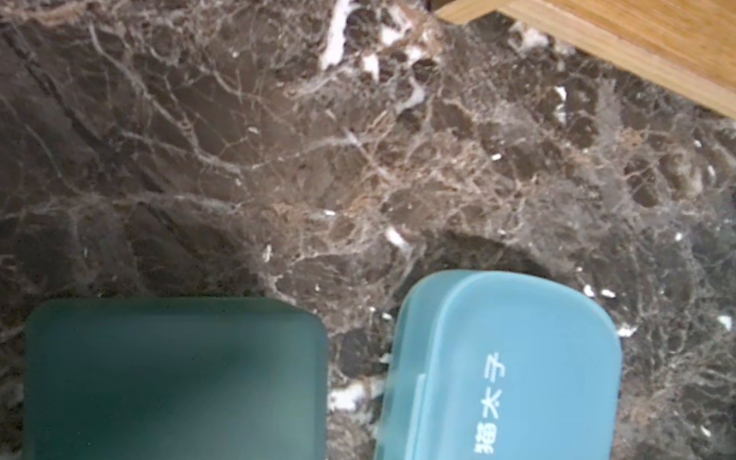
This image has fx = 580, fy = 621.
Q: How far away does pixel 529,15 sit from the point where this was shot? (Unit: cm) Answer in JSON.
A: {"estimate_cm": 19.5}
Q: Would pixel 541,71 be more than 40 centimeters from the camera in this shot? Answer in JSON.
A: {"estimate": false}
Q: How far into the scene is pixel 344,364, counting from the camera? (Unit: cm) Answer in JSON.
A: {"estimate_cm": 17.2}
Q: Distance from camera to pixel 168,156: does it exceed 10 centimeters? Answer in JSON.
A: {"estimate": true}
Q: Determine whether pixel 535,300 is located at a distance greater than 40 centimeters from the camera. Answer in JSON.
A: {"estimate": false}
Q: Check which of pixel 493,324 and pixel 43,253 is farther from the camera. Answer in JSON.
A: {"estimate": "pixel 493,324"}
